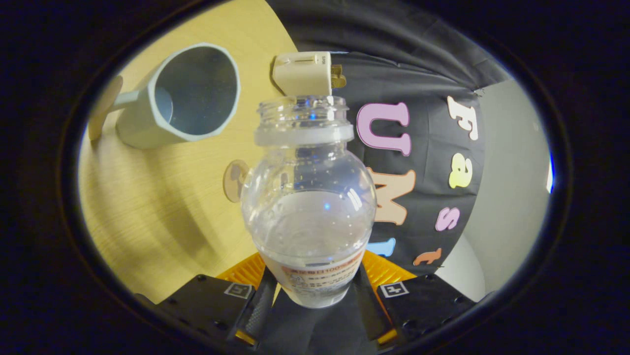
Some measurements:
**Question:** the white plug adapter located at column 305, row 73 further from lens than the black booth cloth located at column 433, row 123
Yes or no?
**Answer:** no

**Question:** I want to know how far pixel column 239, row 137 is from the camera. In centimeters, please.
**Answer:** Roughly 27.5 centimeters.

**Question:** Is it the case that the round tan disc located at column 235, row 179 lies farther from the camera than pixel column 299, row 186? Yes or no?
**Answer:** yes

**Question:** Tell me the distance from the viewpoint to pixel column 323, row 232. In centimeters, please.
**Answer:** I'd say 6.5 centimeters.

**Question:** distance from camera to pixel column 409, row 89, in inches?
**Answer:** About 26.3 inches from the camera.

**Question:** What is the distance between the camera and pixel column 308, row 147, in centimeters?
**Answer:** Roughly 6.3 centimeters.

